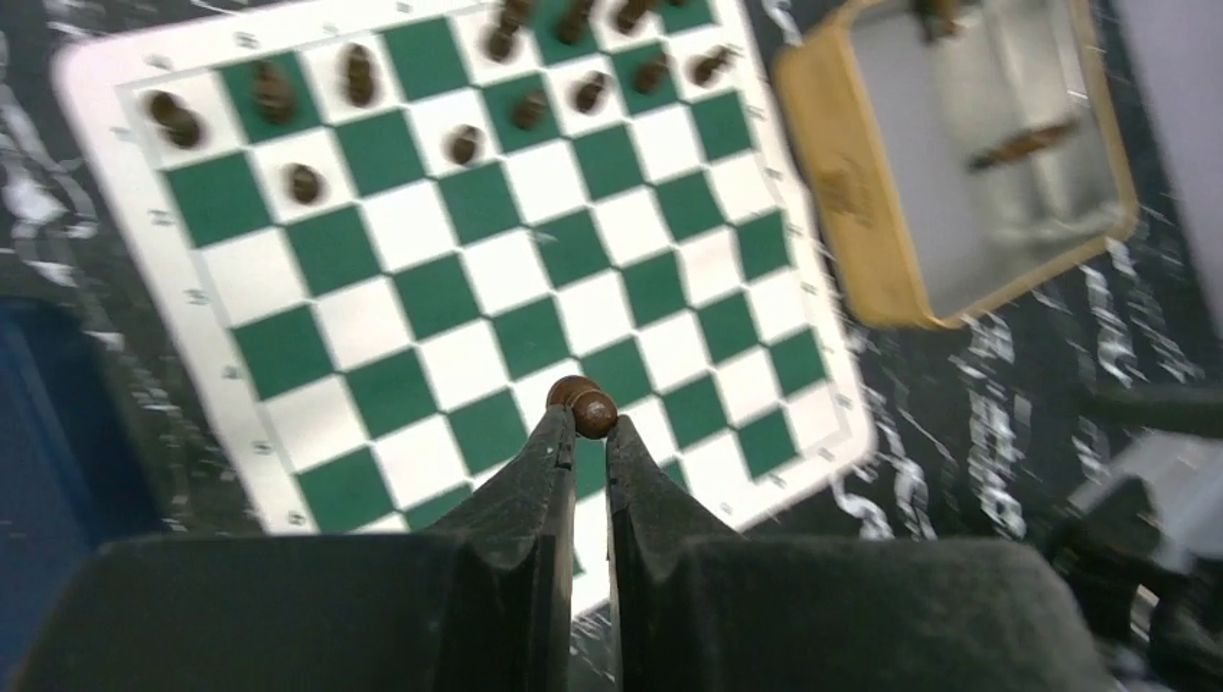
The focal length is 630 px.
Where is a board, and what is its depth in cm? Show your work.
Position in the image: (384, 313)
Edges: (140, 268), (819, 260)
Apparent size = √((819 − 140)² + (268 − 260)²) = 679 px
Real size ≈ 35.3 cm
Distance = focal length × real size / apparent size = 630 × 35.3 / 679 = 32.8 cm
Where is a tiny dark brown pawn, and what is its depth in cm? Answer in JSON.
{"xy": [303, 179], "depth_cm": 27.3}
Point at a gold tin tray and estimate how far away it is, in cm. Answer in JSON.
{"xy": [956, 140], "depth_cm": 41.7}
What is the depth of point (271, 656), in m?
0.030
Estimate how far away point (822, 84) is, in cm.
33.9
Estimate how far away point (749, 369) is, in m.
0.368
